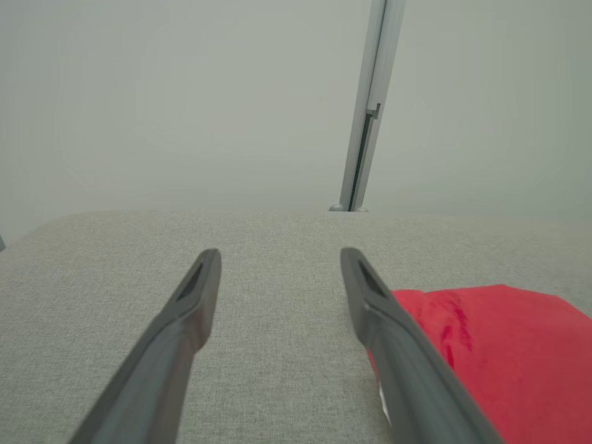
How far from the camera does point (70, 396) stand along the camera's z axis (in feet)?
0.640

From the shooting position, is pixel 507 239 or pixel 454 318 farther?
pixel 507 239

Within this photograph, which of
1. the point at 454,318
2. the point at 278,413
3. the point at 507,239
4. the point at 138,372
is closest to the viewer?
the point at 138,372

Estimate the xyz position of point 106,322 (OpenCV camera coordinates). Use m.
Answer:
(-0.165, 0.088, 0.253)

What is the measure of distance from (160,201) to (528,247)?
78.0cm

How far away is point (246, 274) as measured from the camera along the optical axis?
1.057ft

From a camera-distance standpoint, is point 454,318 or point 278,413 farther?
point 454,318

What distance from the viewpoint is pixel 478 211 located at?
853mm

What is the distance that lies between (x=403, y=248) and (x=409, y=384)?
350 mm

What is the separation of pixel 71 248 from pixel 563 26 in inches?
40.58

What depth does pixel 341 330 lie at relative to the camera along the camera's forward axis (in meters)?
0.261

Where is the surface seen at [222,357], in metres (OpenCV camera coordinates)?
(-0.057, 0.106, 0.229)

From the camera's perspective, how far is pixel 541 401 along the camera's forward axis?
0.191m

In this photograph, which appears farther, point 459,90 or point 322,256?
point 459,90

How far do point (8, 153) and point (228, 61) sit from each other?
1.939 ft

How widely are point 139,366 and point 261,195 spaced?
0.761m

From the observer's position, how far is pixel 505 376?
0.673ft

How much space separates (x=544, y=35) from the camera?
669mm

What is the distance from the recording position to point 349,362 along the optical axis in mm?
233

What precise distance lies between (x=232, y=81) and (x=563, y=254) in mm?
680

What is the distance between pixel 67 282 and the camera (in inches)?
11.79

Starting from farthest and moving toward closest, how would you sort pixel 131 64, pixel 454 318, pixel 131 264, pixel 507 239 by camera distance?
pixel 131 64 > pixel 507 239 > pixel 131 264 > pixel 454 318

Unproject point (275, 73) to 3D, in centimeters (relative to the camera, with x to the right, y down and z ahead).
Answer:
(-4.6, -33.2, 68.0)
